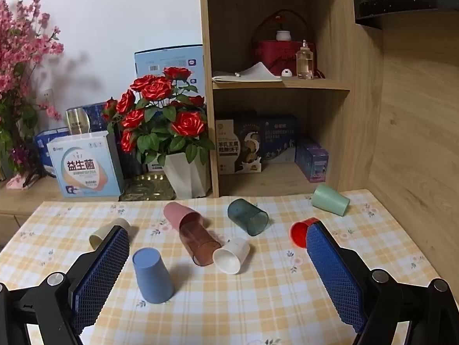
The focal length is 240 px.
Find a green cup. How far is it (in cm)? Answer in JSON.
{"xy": [330, 199], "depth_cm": 62.3}
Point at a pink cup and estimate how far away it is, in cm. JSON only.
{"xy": [181, 213], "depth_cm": 58.0}
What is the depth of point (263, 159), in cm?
100.1
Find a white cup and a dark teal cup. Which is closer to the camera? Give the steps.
White cup: at (232, 256), depth ≈ 47.7 cm
Dark teal cup: at (248, 216), depth ≈ 57.7 cm
Comparison: 47.7 < 57.7
Closer to the camera: white cup
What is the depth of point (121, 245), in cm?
10.1
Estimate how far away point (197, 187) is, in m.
0.770
